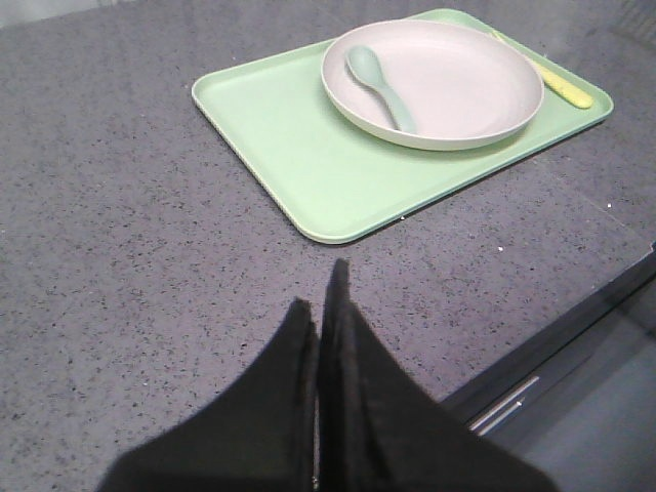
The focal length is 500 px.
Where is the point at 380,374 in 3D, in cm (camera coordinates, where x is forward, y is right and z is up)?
(8.5, 0.9, -2.6)

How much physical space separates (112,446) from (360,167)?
28.5cm

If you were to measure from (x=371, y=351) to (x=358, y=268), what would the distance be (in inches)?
11.26

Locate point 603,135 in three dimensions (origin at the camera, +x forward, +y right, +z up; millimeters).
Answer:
(499, 270, 86)

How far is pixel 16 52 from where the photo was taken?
1.882 ft

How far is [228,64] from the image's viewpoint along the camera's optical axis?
573mm

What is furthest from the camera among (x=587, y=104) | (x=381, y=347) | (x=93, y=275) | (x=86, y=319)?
(x=587, y=104)

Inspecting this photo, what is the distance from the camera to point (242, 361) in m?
0.325

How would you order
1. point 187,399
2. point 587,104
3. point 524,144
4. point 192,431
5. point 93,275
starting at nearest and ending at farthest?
point 192,431
point 187,399
point 93,275
point 524,144
point 587,104

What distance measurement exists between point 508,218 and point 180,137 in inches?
12.05

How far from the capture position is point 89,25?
2.041 ft

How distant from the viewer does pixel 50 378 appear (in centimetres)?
31.4

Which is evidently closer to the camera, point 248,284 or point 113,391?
point 113,391

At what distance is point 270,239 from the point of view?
0.396 metres

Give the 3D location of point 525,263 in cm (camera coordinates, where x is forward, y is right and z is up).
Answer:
(38.7, 15.1, -3.1)

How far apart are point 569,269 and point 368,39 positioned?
0.352m

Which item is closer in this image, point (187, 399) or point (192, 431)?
point (192, 431)

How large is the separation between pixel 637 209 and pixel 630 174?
0.046m

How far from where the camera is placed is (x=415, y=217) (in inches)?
16.44

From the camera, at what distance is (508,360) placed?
34.8 cm

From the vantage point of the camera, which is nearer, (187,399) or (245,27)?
(187,399)

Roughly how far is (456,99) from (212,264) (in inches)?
12.40

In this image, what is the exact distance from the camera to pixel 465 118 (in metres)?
0.510
